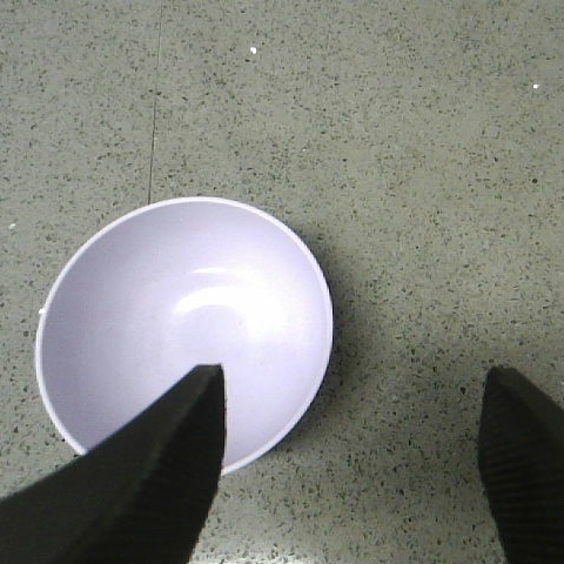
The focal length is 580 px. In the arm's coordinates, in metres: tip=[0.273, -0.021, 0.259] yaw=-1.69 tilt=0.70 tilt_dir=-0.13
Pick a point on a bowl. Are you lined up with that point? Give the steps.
Bowl: at (182, 313)
Where the gripper would land if lowered straight down: (344, 441)
Offset right in the picture ≈ -0.088 m
Offset up in the picture ≈ 0.065 m
Picture right, in the arm's axes = (cos(yaw), sin(yaw)) = (cos(-1.69), sin(-1.69)) = (-0.119, -0.993)
Picture up, in the arm's axes = (-sin(yaw), cos(yaw)) = (0.993, -0.119)
Move = offset right * picture right + offset up * picture up = -0.088 * (-0.119, -0.993) + 0.065 * (0.993, -0.119) = (0.075, 0.080) m
Goal = tip + move = (0.273, -0.021) + (0.075, 0.080) = (0.348, 0.059) m
Distance to move = sqrt(0.075^2 + 0.080^2) = 0.110 m
Lined up (within 0.02 m)? 0.110 >= 0.02, so no
